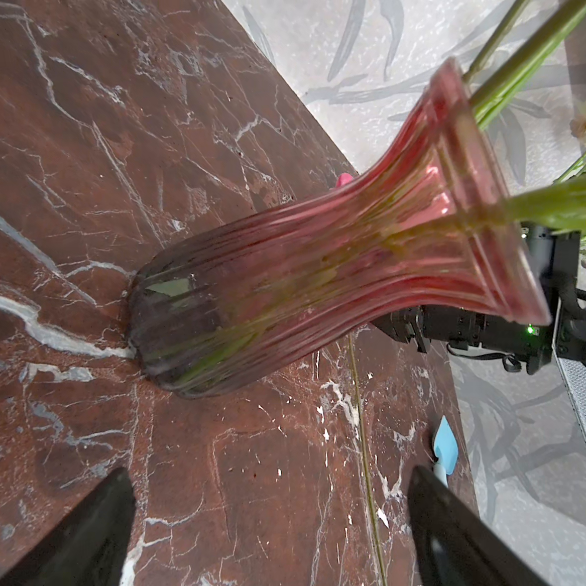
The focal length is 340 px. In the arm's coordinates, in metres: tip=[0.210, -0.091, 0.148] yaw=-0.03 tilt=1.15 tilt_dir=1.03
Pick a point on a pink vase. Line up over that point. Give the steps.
Pink vase: at (253, 293)
Where the gripper would land: (66, 483)
Gap right in the image ≈ 0.029 m
Gap up in the image ≈ 0.079 m
Image right, in the arm's axes = (cos(yaw), sin(yaw)) = (cos(-0.03), sin(-0.03)) = (1.000, -0.030)
Image up, in the arm's axes = (-sin(yaw), cos(yaw)) = (0.030, 1.000)
Move = gap right × image right + gap up × image up = 0.029 × (1.000, -0.030) + 0.079 × (0.030, 1.000) = (0.031, 0.078) m
Goal = tip + move = (0.210, -0.091) + (0.031, 0.078) = (0.241, -0.013) m
Distance to move = √(0.031² + 0.078²) = 0.084 m
Lined up already (within 0.02 m)? 0.084 ≥ 0.02, so no
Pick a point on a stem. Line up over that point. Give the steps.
Stem: at (504, 82)
Where the gripper would land: (66, 483)
Gap right in the image ≈ 0.012 m
Gap up in the image ≈ 0.097 m
Image right, in the arm's axes = (cos(yaw), sin(yaw)) = (cos(-0.03), sin(-0.03)) = (1.000, -0.030)
Image up, in the arm's axes = (-sin(yaw), cos(yaw)) = (0.030, 1.000)
Move = gap right × image right + gap up × image up = 0.012 × (1.000, -0.030) + 0.097 × (0.030, 1.000) = (0.015, 0.097) m
Goal = tip + move = (0.210, -0.091) + (0.015, 0.097) = (0.225, 0.006) m
Distance to move = √(0.015² + 0.097²) = 0.098 m
Lined up already (within 0.02 m)? 0.098 ≥ 0.02, so no
